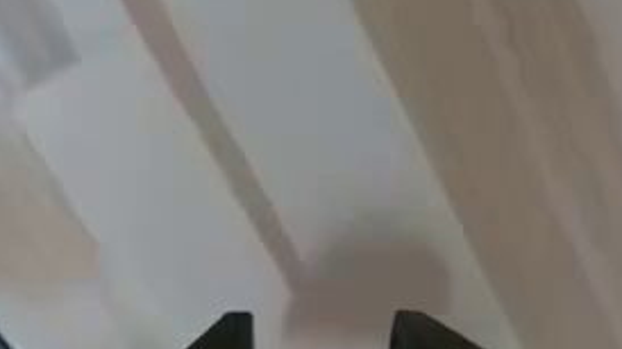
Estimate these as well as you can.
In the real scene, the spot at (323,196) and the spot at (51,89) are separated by 6.9cm, point to point.
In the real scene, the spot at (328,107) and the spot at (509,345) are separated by 6.8cm, point to point.
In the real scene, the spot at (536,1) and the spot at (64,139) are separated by 11.0cm, point to point.
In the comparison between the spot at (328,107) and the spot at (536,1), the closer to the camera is the spot at (536,1).
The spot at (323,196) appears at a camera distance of 16.1cm.
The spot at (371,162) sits 15.4cm from the camera.
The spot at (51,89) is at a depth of 17.0cm.
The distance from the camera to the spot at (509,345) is 16.5cm.
